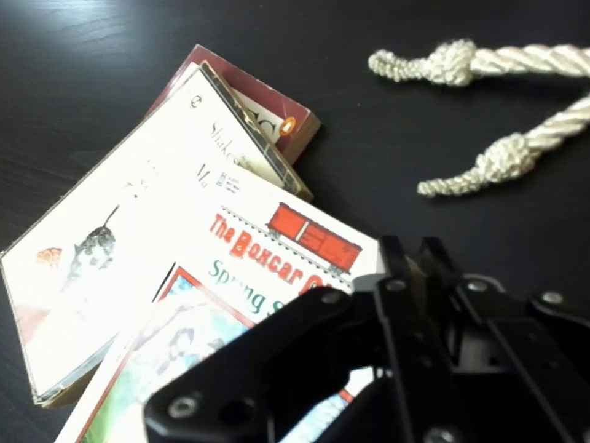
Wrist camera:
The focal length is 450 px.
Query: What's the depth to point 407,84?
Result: 23.6 cm from the camera.
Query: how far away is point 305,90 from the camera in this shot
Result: Maybe 26.5 cm.
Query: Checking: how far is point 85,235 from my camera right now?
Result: Around 26.7 cm.
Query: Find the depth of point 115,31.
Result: Depth: 35.8 cm.
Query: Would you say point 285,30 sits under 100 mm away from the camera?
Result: No
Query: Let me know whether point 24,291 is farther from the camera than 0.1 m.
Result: Yes
